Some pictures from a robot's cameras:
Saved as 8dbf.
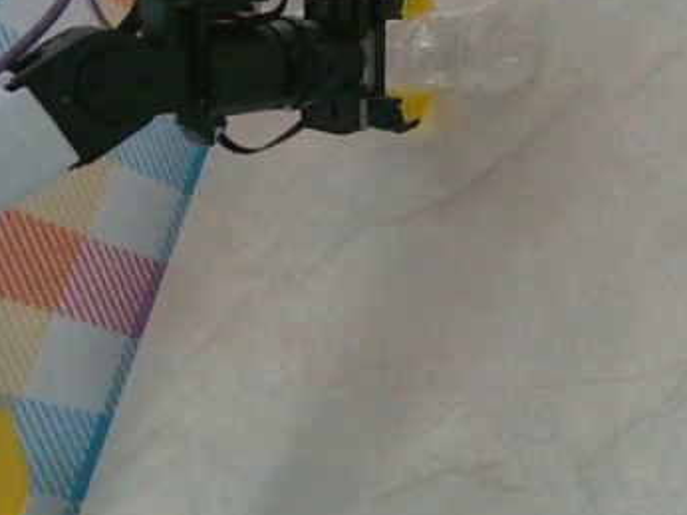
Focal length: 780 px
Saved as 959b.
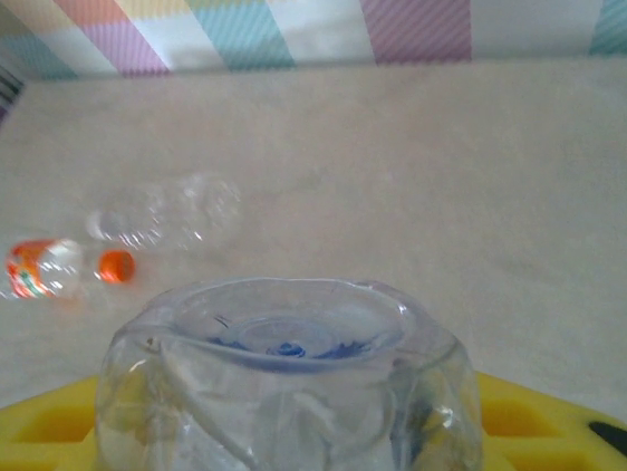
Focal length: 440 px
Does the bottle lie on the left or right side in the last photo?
Left
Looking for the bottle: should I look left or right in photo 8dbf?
Right
